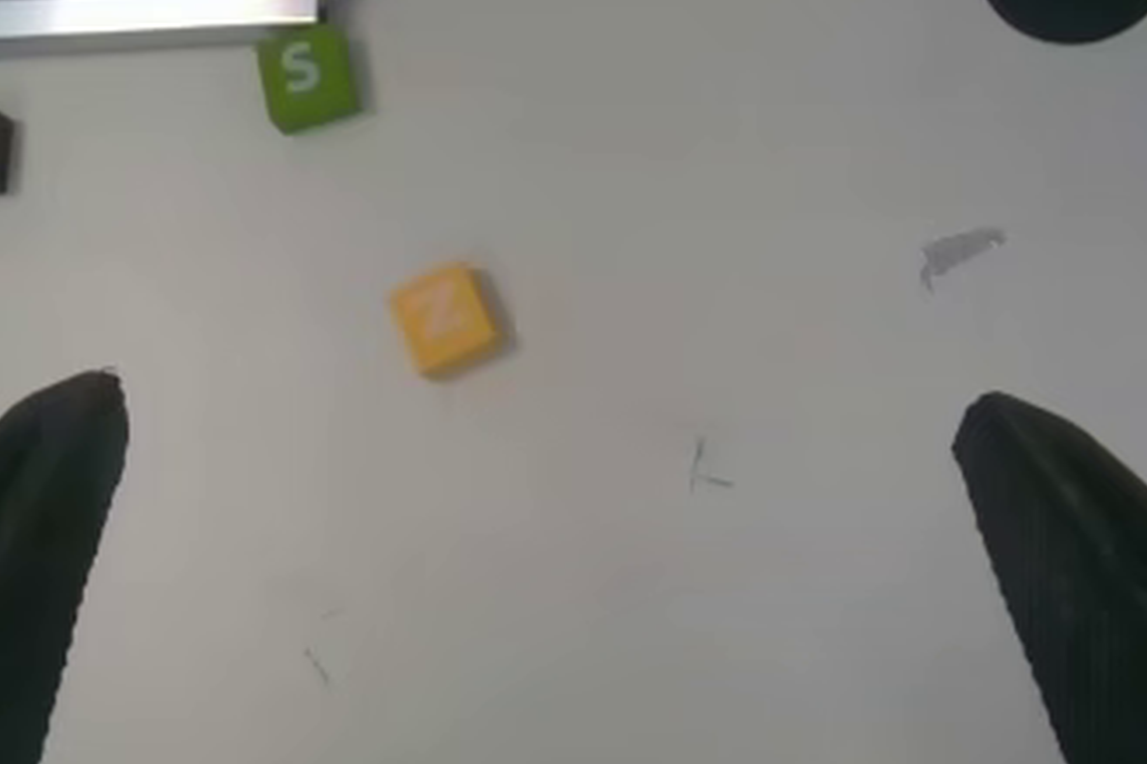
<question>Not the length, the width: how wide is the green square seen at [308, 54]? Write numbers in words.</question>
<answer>Three centimetres</answer>
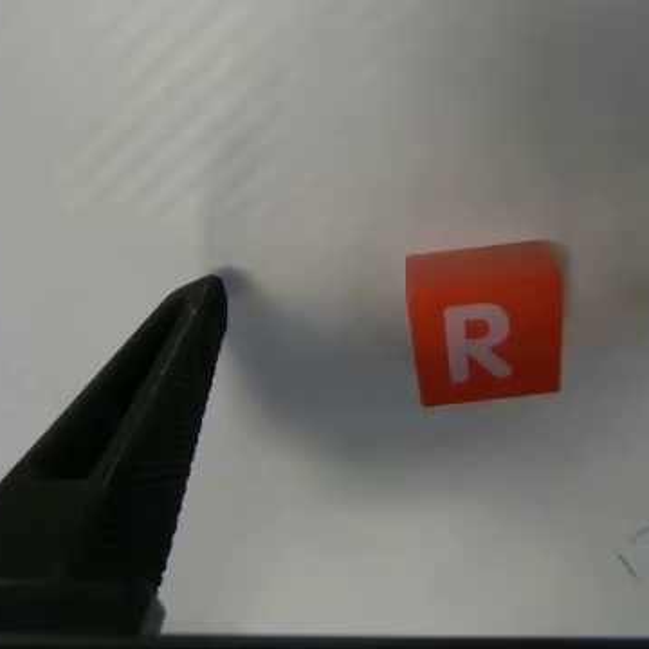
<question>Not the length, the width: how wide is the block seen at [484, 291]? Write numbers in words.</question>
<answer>Three centimetres</answer>
